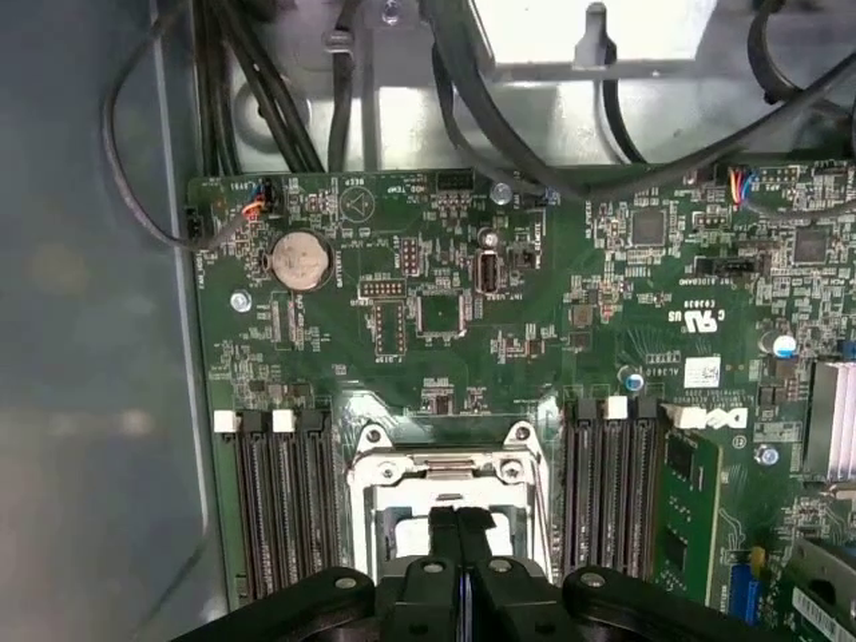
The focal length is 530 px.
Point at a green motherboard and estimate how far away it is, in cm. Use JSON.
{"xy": [442, 308], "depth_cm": 19.3}
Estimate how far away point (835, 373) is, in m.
0.185
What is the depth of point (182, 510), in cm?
18.4
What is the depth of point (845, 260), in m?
0.187
